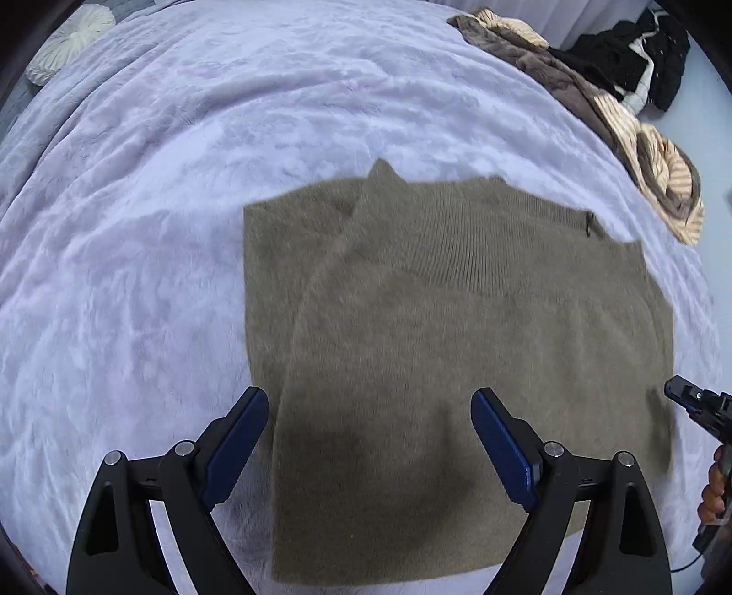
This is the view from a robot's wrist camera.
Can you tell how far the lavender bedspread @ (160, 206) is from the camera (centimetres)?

18.6 centimetres from the camera.

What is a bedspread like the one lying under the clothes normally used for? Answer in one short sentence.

It is used to cover a bed.

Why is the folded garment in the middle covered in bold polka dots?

It isn't; it's plain.

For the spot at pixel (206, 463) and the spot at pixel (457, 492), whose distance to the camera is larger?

The farther one is the spot at pixel (457, 492).

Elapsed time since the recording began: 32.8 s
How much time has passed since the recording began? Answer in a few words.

32.8 seconds

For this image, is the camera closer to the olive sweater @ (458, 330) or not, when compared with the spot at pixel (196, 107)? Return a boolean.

true

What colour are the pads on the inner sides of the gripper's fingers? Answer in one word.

Blue

